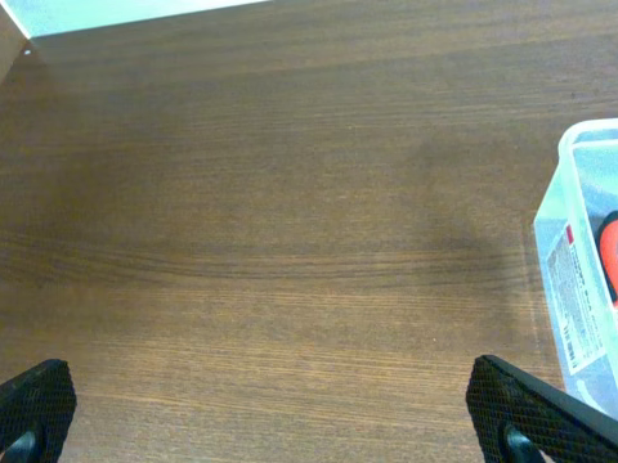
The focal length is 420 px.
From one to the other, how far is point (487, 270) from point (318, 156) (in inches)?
7.36

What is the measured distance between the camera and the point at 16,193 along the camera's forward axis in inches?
18.21

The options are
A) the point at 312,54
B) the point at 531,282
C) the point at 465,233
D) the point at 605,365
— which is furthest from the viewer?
the point at 312,54

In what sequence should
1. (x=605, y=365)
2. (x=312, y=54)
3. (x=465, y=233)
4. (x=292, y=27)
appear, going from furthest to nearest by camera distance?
(x=292, y=27) > (x=312, y=54) > (x=465, y=233) > (x=605, y=365)

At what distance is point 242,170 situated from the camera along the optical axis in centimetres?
42.6

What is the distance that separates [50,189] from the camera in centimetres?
45.7

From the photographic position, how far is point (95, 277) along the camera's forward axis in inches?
15.27

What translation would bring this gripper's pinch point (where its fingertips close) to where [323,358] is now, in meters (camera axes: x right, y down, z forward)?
(0.020, 0.063, 0.226)

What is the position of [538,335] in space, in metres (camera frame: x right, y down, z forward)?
(0.162, 0.074, 0.309)

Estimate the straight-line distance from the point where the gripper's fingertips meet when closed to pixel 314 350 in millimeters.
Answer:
238

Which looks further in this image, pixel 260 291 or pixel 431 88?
pixel 431 88

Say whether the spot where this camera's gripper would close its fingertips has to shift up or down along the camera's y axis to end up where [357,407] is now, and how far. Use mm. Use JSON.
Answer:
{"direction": "down", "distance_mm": 91}

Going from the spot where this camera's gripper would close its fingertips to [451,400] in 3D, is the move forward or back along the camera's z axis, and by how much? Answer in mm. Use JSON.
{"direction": "forward", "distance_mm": 200}

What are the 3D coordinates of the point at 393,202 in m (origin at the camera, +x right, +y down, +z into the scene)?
(0.074, -0.026, 0.381)

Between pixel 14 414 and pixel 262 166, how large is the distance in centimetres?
36.9

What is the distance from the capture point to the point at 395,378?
0.307 m

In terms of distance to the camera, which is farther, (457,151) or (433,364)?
(457,151)

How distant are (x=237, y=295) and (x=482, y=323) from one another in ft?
0.634

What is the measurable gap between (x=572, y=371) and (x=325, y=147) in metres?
0.274

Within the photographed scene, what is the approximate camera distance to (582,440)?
0.217 feet

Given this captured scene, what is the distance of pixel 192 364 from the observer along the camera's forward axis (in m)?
0.332

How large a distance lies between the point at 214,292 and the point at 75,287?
145mm

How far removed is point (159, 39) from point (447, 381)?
557mm

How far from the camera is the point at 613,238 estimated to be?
0.323 metres

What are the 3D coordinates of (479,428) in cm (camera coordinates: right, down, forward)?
(3.8, 4.4, 9.6)

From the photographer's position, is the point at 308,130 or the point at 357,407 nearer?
the point at 357,407

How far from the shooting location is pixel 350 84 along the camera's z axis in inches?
18.29
